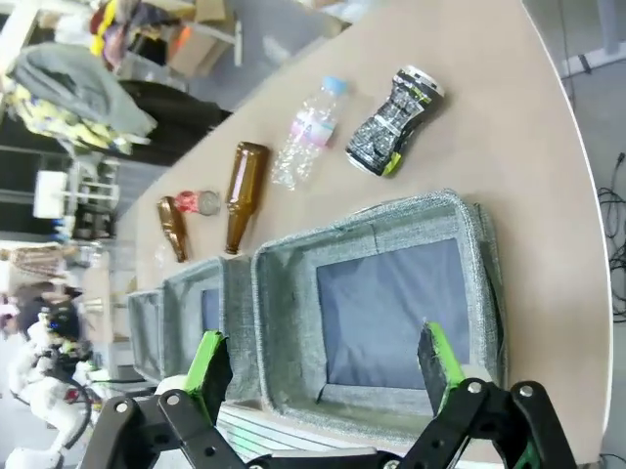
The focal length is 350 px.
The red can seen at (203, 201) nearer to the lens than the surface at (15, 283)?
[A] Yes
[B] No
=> A
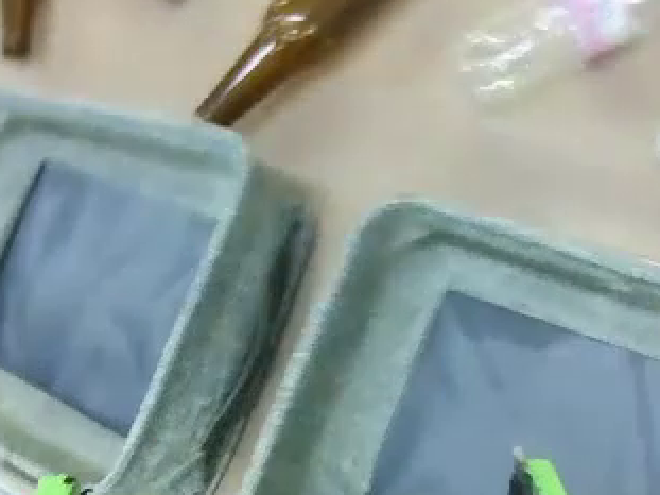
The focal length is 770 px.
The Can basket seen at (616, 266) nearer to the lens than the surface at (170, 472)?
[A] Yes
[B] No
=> A
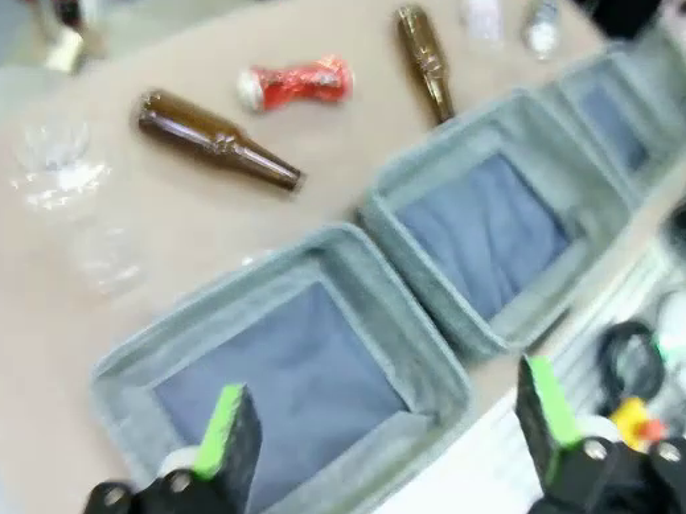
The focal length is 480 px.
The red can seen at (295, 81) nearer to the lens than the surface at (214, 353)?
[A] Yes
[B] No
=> B
